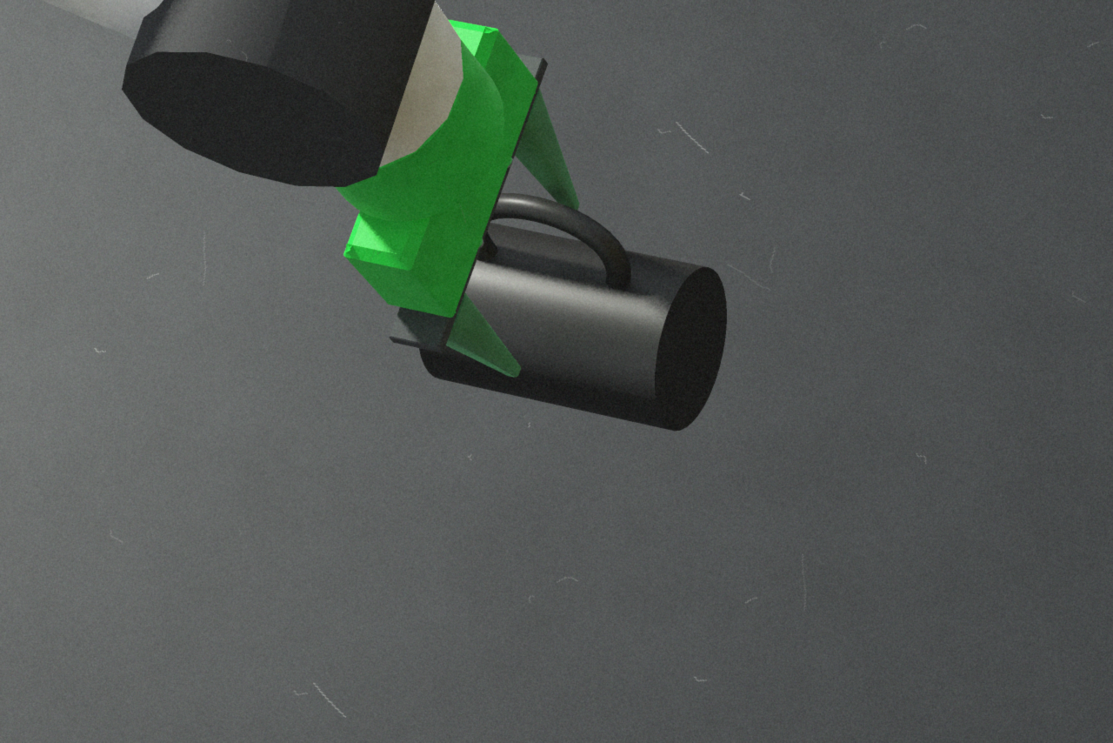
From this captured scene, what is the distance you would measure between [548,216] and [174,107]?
0.836ft

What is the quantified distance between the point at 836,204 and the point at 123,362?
0.337m

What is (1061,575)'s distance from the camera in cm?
210.8

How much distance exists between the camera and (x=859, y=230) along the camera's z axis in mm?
2179

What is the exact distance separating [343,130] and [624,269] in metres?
0.270

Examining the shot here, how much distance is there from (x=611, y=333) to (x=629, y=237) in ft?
1.112

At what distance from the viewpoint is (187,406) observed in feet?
7.087

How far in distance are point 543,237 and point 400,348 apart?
0.948 feet

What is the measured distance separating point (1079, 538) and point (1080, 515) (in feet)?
0.037

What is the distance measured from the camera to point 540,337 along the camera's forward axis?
6.107 ft

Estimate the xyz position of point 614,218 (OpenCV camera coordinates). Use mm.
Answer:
(27, -71, 2187)

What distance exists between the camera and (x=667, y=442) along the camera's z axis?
7.028ft

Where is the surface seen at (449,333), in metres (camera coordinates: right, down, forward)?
(-0.040, -0.014, 1.767)

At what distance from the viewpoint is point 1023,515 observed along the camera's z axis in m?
2.120

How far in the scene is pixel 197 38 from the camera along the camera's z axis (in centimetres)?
157.7

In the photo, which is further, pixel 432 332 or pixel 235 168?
pixel 432 332

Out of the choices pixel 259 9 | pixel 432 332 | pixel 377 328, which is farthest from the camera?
pixel 377 328

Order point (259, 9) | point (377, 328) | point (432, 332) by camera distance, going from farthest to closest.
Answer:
point (377, 328), point (432, 332), point (259, 9)

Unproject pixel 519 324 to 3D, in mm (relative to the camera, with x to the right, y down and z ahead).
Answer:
(-15, -18, 1865)

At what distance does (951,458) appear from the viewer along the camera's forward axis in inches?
83.97

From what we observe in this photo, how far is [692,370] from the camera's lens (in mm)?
1875

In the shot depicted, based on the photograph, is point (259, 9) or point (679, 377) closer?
point (259, 9)
